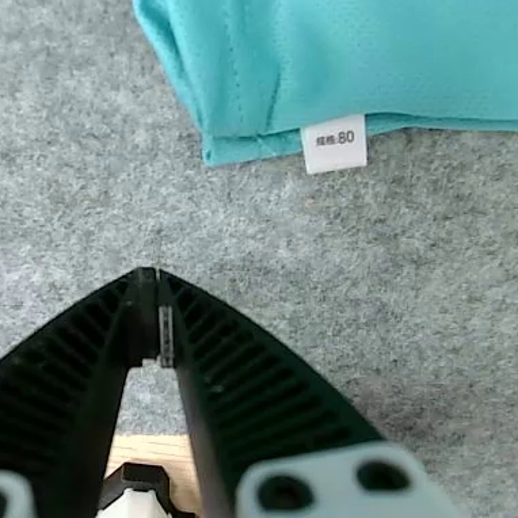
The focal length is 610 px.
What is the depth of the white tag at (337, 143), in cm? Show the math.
Actual span ≈ 1.6 cm
Endpoints: (302, 150), (366, 139)
Span in pixels = √((366 − 302)² + (150 − 139)²) = 65 px
Distance = focal length × actual span ÷ span in pixels = 610 × 1.6 ÷ 65 = 15.0 cm
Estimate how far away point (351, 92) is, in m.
0.136
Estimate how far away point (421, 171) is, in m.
0.161
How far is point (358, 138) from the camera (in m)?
0.154
